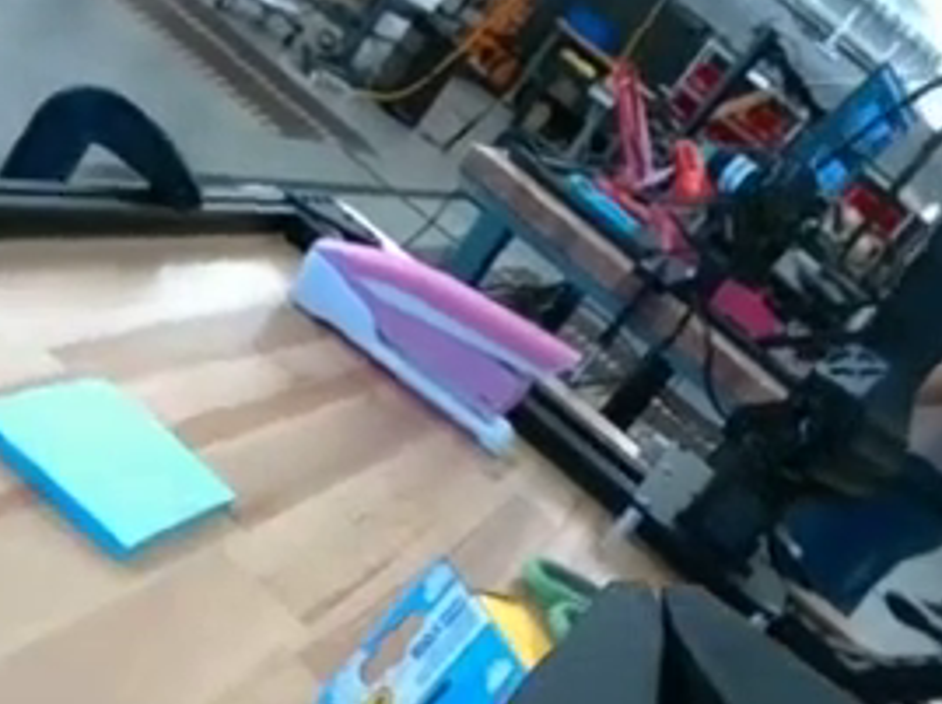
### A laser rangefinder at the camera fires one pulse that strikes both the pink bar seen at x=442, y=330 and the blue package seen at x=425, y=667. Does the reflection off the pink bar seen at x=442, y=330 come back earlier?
No.

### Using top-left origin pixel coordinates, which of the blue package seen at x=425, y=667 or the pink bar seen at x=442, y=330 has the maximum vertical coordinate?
The blue package.

